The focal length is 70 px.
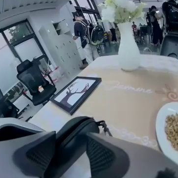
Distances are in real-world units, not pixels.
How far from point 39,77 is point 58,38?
1445mm

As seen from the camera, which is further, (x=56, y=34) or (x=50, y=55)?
(x=50, y=55)

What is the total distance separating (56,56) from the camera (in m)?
2.087

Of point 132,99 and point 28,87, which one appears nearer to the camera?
point 132,99

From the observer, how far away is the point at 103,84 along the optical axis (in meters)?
0.306

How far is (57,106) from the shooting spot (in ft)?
0.878

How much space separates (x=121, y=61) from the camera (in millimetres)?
341

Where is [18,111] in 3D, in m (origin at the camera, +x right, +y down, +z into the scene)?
(-1.325, 0.417, 0.958)

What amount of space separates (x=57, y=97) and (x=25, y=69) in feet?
4.811

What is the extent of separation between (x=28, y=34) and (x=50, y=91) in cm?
228.3

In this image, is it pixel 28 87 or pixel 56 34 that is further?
pixel 56 34

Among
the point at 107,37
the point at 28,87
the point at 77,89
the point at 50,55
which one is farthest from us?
the point at 107,37

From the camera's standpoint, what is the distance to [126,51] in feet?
0.953

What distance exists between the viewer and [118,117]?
17.9 cm

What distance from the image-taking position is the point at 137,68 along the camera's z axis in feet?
1.097

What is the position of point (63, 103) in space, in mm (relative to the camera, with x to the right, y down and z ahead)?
(-96, 52, 262)

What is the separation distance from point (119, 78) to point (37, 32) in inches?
112.08

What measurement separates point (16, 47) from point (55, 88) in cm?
203.3

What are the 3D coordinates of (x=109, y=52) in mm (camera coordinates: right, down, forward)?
(853, -1487, 2908)

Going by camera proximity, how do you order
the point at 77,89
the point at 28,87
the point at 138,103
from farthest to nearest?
the point at 28,87 → the point at 77,89 → the point at 138,103

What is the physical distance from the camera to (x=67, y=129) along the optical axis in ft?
0.356

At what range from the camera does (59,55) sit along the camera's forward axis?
6.655ft

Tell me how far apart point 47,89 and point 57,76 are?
1.152 metres
